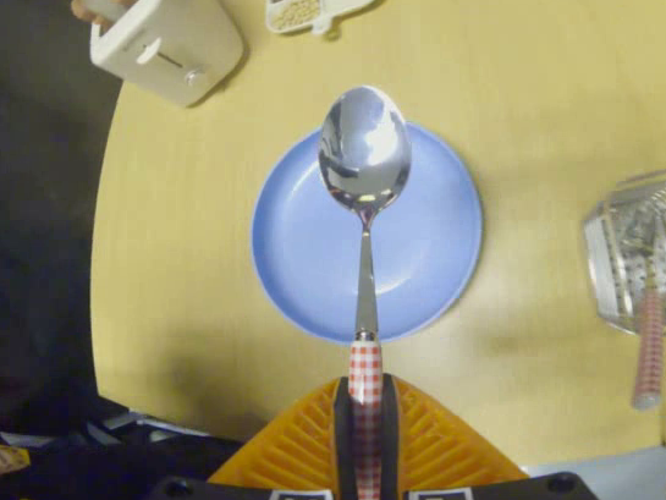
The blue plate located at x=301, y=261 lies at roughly 36 centimetres from the camera.
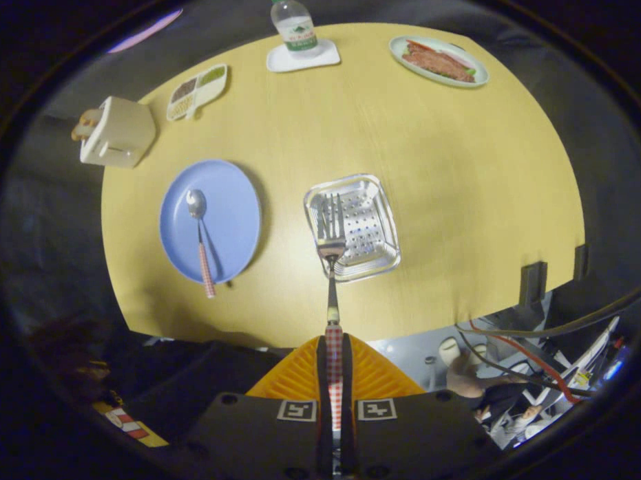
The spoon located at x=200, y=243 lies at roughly 33 centimetres from the camera.
